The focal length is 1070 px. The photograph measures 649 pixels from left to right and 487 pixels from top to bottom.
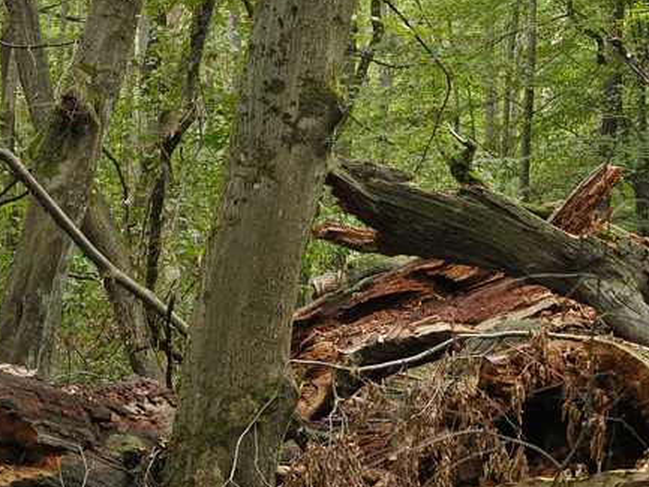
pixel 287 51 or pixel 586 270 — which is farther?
pixel 586 270

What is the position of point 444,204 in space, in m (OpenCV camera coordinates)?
(0.67, -0.22, 5.93)

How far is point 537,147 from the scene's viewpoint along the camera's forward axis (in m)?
21.7

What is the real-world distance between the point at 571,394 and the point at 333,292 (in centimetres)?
240

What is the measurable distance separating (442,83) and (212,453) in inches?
325

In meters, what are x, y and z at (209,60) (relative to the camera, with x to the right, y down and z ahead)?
(-0.96, -1.53, 9.17)

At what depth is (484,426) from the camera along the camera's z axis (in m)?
4.71

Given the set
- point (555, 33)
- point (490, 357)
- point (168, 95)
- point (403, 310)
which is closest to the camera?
point (490, 357)

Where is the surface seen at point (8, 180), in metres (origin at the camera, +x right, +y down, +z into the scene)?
(-2.33, -0.46, 8.13)

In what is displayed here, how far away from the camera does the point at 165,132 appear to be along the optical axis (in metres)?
7.80

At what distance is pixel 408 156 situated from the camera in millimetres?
16552

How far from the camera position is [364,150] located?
16.9m

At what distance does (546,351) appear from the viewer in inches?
202

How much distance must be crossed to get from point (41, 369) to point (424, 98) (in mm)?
11477

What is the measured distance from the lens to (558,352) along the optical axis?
5.19m

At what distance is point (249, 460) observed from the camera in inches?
179

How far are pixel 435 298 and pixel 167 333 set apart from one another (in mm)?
1650

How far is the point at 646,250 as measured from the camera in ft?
20.9

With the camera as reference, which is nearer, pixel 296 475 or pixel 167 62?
pixel 296 475

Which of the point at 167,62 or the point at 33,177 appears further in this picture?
the point at 167,62

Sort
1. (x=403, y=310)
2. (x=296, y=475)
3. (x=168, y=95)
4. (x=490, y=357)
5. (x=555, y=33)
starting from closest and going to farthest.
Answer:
(x=296, y=475) → (x=490, y=357) → (x=403, y=310) → (x=168, y=95) → (x=555, y=33)

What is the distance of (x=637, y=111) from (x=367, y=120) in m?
7.20

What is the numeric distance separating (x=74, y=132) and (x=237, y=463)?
8.18 feet
